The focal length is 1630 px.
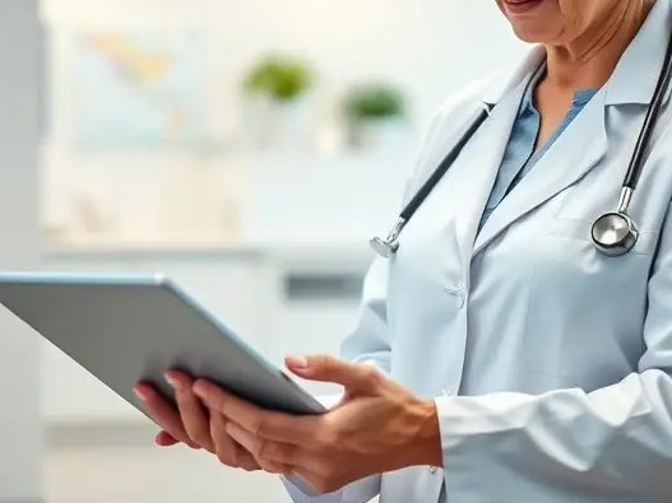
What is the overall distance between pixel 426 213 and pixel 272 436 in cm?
40

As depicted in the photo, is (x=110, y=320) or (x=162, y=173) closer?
(x=110, y=320)

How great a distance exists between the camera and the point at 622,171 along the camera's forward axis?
1.62 meters

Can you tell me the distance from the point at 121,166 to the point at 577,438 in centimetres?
714

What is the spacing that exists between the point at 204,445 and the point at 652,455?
0.45 metres

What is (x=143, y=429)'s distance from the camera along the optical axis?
7875mm

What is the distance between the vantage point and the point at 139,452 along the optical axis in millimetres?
7396

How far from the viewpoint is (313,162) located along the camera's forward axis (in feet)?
27.3

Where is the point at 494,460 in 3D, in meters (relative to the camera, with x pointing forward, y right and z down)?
(1.51, 0.14, 0.19)

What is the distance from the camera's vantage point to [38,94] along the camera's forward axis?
6.05m

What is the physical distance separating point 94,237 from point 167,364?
21.7 ft

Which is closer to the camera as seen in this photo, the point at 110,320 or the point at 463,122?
the point at 110,320

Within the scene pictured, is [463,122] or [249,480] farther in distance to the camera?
[249,480]

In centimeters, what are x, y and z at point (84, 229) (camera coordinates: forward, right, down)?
(818, -126, -11)

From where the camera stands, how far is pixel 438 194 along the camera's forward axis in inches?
72.3

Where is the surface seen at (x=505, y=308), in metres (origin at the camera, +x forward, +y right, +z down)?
(1.64, 0.17, 0.06)

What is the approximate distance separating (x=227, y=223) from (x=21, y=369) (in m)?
2.43

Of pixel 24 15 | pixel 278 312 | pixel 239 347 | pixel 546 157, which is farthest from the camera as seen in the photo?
pixel 278 312

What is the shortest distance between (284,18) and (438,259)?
7005 mm

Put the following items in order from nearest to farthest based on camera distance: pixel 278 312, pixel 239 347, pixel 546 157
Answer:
pixel 239 347, pixel 546 157, pixel 278 312

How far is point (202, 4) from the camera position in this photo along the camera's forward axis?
8.51 metres

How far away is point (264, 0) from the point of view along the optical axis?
8581 millimetres

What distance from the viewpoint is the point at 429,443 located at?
1526mm
